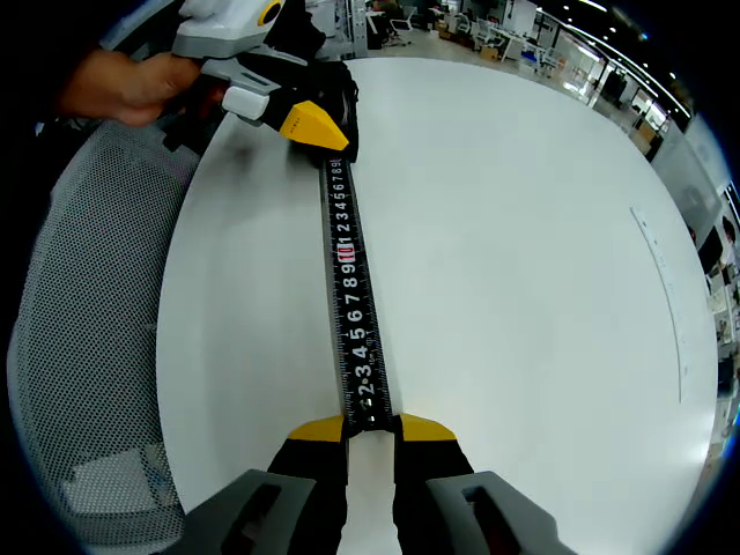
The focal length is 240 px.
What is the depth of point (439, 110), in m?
0.21
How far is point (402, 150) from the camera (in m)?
0.19
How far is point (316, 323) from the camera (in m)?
0.14
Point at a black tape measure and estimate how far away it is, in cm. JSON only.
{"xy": [359, 347], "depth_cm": 11.7}
